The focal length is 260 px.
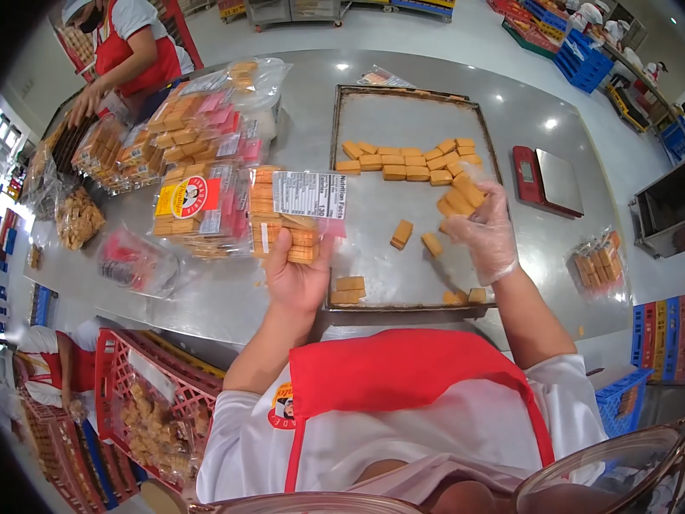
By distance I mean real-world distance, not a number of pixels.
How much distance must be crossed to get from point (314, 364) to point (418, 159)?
1.188 feet

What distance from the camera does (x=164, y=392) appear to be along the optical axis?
2.578 feet

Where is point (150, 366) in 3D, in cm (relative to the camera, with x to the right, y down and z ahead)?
(-78.5, 43.2, 77.9)

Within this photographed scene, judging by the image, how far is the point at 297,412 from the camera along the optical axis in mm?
213

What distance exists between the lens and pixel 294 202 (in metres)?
0.27

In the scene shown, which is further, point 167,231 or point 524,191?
point 524,191

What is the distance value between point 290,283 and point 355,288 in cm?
10.7

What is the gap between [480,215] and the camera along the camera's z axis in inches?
11.19

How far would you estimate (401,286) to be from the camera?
37.8cm

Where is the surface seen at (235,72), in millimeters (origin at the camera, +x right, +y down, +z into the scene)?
(-200, -327, 355)

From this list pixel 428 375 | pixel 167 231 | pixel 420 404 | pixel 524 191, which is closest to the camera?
pixel 420 404

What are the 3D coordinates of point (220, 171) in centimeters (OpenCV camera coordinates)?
(-18.2, -12.4, 34.2)

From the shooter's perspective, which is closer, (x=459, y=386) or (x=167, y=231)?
(x=459, y=386)

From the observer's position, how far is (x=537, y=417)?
148 millimetres

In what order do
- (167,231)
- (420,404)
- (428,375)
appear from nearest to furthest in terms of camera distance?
1. (420,404)
2. (428,375)
3. (167,231)

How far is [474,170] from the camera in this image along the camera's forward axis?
0.867ft

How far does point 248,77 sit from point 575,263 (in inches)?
30.12

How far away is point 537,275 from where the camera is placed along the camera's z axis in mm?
451

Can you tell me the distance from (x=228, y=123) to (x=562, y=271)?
2.255 ft

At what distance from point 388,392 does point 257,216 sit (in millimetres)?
229

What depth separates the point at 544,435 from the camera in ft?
0.42

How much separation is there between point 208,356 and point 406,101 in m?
1.45
